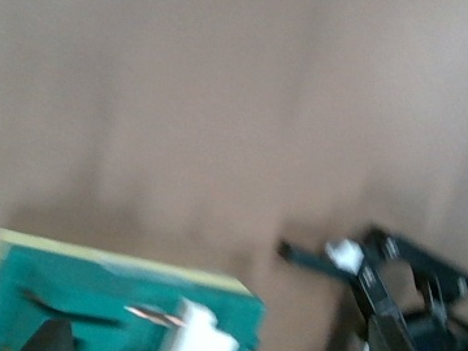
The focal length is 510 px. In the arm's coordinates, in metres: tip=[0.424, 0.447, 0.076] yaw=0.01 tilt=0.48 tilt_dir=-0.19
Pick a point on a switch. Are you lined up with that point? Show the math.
Switch: at (98, 316)
Spot straight below the gripper: (151, 240)
Error right in the image: about -0.034 m
Error up in the image: about -0.004 m
Image right, in the arm's axes = (cos(yaw), sin(yaw)) = (cos(0.01), sin(0.01)) = (1.000, 0.010)
Image up, in the arm's axes = (-sin(yaw), cos(yaw)) = (-0.010, 1.000)
Move = error right * image right + error up * image up = -0.034 * (1.000, 0.010) + (-0.004) * (-0.010, 1.000) = (-0.034, -0.004) m
New position = tip + move = (0.424, 0.447) + (-0.034, -0.004) = (0.390, 0.443) m
Distance to move = sqrt((-0.034)^2 + (-0.004)^2) = 0.034 m
Lined up (within 0.02 m)? 0.034 >= 0.02, so no
